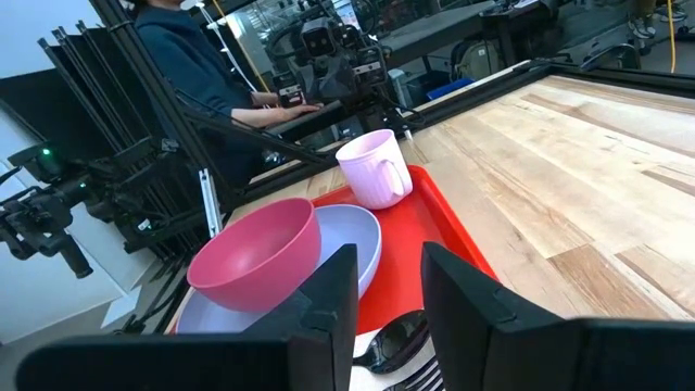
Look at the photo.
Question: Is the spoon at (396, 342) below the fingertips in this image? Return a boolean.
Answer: true

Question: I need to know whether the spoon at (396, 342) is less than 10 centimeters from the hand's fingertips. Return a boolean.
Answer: false

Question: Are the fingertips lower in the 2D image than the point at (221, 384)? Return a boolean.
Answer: false

